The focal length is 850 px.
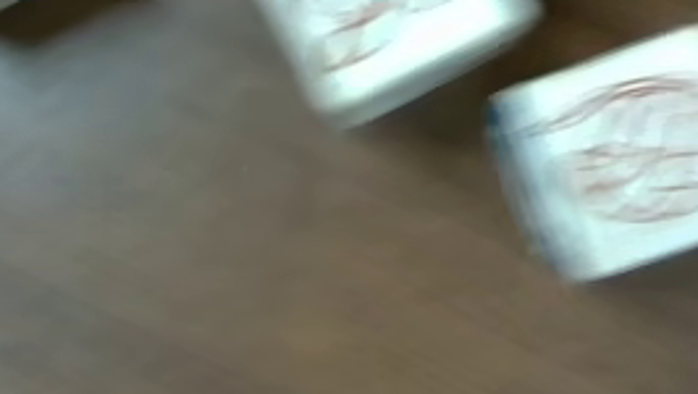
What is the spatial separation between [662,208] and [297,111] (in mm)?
64

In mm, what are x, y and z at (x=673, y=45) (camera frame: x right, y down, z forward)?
(45, -21, 118)

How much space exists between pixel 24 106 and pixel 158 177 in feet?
0.095

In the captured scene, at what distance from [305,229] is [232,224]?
0.044 ft

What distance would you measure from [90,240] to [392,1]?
2.87 inches

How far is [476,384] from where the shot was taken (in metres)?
0.150

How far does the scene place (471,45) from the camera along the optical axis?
0.121 m

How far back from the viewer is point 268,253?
0.501ft

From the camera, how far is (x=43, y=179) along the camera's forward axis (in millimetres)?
156

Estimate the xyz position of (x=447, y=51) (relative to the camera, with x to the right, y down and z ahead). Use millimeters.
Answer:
(14, -21, 121)

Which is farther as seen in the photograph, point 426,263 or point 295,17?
point 426,263

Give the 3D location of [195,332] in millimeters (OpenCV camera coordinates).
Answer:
(-28, 24, 154)

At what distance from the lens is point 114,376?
0.509 ft

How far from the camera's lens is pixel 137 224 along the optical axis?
0.506 ft

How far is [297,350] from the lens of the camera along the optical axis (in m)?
0.153

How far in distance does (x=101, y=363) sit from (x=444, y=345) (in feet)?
0.203

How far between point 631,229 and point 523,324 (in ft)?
0.118

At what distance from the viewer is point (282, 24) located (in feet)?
0.498

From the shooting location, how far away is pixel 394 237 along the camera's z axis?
151mm
